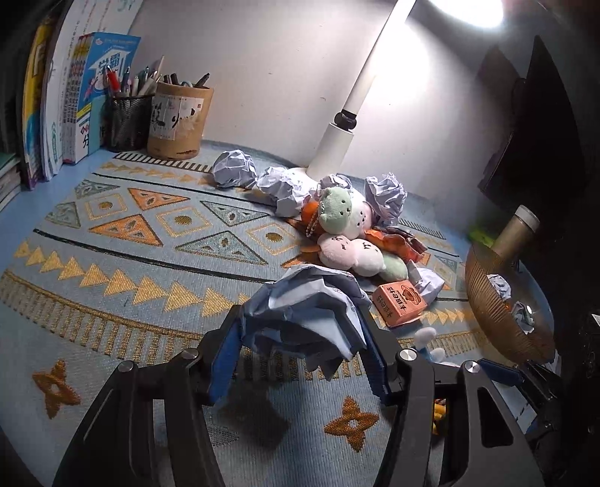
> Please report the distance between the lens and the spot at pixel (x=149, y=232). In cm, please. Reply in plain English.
The depth of the spot at pixel (x=149, y=232) is 18.7 cm.
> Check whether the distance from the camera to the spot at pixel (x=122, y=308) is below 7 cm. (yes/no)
no
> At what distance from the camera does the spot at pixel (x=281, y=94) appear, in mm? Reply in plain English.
The z-distance from the camera to the spot at pixel (x=281, y=94) is 341 mm.
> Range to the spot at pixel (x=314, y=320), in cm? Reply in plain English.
The z-distance from the camera to the spot at pixel (x=314, y=320) is 9.4 cm.
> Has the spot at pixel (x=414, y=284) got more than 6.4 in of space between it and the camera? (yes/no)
yes
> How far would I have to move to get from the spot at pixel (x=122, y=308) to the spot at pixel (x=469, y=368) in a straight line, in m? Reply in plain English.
The Euclidean distance from the spot at pixel (x=122, y=308) to the spot at pixel (x=469, y=368) measures 0.199 m.
